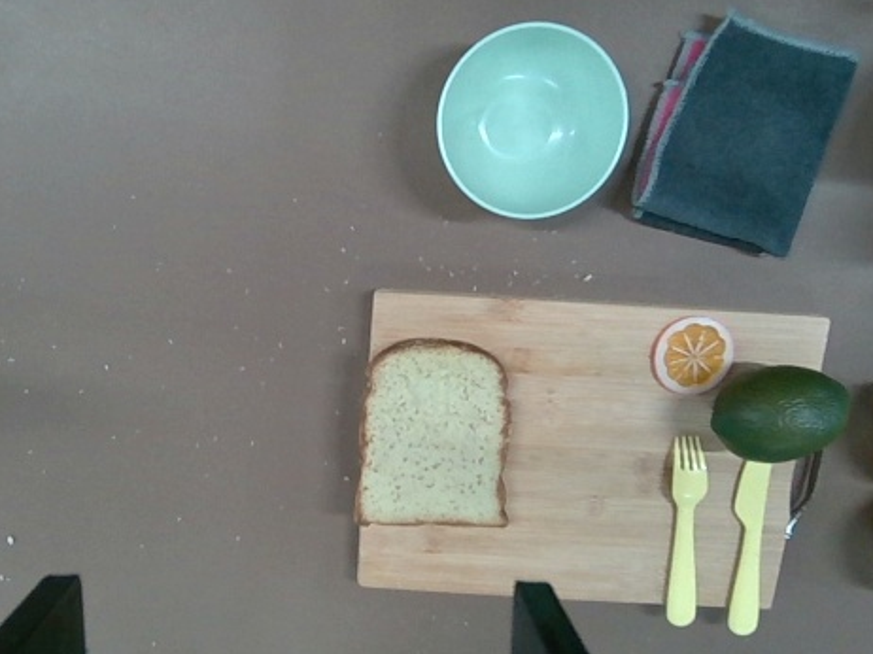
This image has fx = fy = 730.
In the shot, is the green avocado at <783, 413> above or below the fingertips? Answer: above
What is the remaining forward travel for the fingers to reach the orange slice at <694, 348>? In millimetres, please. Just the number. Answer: 360
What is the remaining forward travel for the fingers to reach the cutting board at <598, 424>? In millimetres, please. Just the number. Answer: 372
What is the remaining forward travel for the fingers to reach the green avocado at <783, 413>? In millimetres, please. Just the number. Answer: 307
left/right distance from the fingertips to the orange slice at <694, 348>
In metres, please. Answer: 0.26 to the right
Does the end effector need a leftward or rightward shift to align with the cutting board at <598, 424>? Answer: right
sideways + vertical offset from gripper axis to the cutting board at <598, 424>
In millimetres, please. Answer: 196 to the right and 52 down
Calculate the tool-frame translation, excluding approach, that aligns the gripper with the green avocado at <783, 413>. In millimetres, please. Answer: 296 to the right and 29 down
